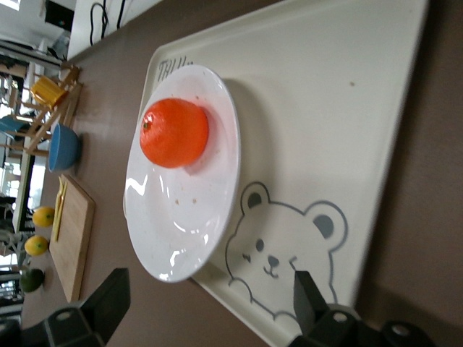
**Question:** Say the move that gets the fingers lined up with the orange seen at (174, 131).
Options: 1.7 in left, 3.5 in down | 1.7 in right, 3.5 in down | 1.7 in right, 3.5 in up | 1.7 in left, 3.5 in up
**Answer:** 1.7 in left, 3.5 in up

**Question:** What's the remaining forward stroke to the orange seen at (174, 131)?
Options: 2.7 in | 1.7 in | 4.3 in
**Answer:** 4.3 in

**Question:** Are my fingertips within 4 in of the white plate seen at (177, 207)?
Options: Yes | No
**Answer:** No

